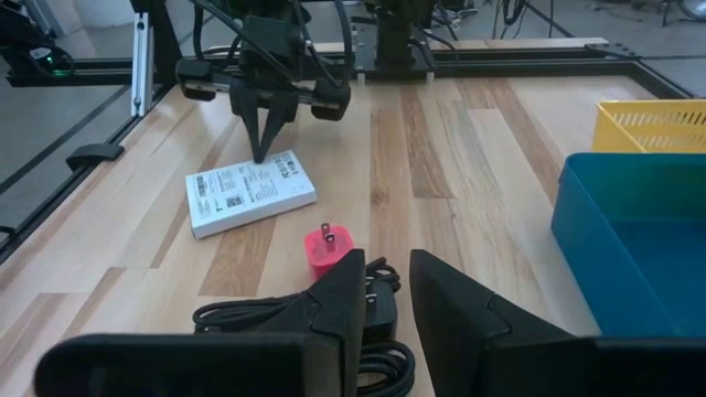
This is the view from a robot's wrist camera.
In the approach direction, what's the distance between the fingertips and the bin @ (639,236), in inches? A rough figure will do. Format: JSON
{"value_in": 7}

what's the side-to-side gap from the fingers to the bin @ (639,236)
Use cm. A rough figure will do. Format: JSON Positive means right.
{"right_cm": 24}

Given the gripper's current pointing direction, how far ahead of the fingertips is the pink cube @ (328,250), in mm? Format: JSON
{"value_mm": 134}

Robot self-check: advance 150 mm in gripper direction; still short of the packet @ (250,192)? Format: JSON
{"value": true}

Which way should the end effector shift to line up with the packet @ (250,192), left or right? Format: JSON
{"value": "left"}

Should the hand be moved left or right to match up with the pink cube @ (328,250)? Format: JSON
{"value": "left"}

